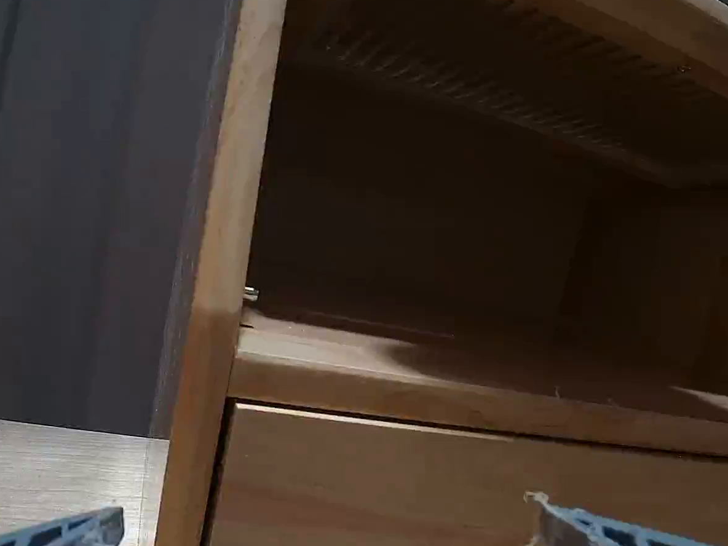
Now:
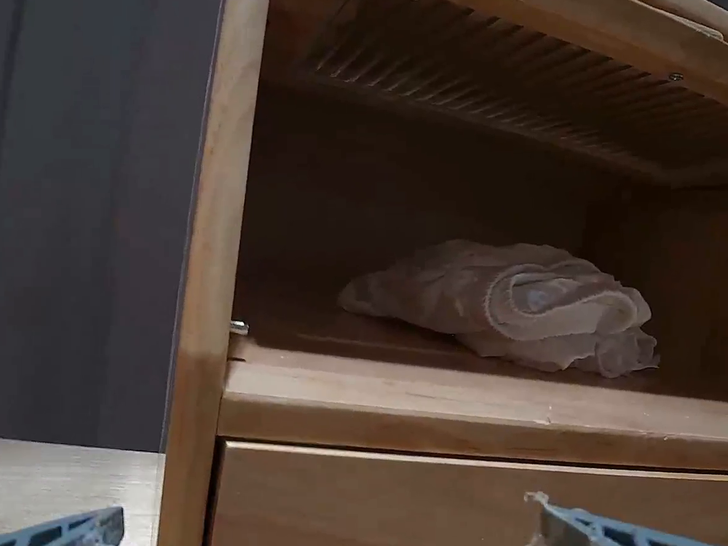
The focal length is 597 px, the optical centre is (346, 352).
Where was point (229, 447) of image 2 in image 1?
[239, 409]
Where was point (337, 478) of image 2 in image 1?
[348, 445]
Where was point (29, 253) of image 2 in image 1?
[21, 236]
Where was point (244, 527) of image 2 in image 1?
[251, 492]
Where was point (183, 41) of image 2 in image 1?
[184, 29]
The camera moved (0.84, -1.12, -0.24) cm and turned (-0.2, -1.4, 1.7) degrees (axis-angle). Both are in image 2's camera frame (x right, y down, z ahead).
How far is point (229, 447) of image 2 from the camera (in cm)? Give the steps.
Same point in image 1: (239, 409)
Lens distortion: small
With the camera's turn undone = (239, 409) rotated by (0.2, 1.4, -1.7) degrees = (256, 410)
Disparity in y = 410 - 447 = -37 px
Pixels from centre = 410 - 352 = 58 px
Depth = (focal length × move down - pixels from centre × move ahead) / disparity = (597 × (-1.12) - 58 × (-0.24)) / (-37) = (-668.64 - (-13.92)) / (-37) = -654.72 / (-37) = 17.7 cm
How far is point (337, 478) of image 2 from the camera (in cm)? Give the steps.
Same point in image 1: (348, 445)
Lens distortion: small
With the camera's turn undone = (348, 445) rotated by (0.2, 1.4, -1.7) degrees = (365, 443)
Disparity in y = 443 - 478 = -35 px
Pixels from centre = 443 - 352 = 91 px
Depth = (focal length × move down - pixels from centre × move ahead) / disparity = (597 × (-1.12) - 91 × (-0.24)) / (-35) = (-668.64 - (-21.84)) / (-35) = -646.8 / (-35) = 18.5 cm
